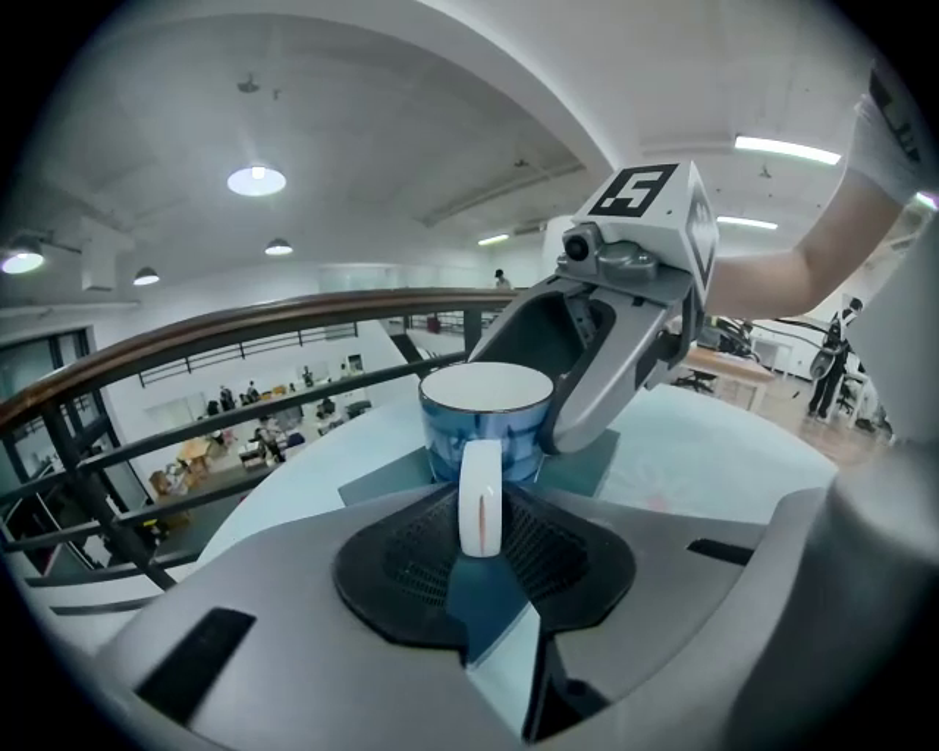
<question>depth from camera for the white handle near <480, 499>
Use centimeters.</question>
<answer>9 cm.</answer>
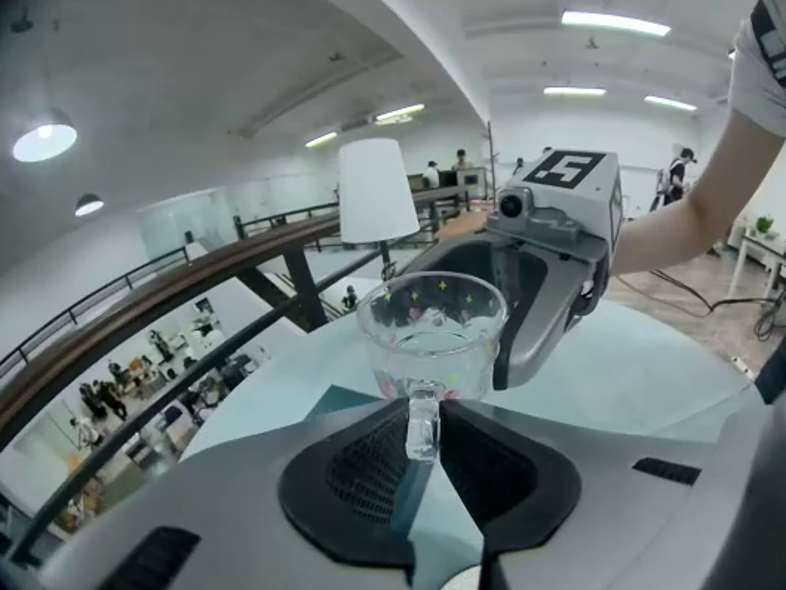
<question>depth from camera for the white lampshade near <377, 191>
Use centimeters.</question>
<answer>36 cm.</answer>
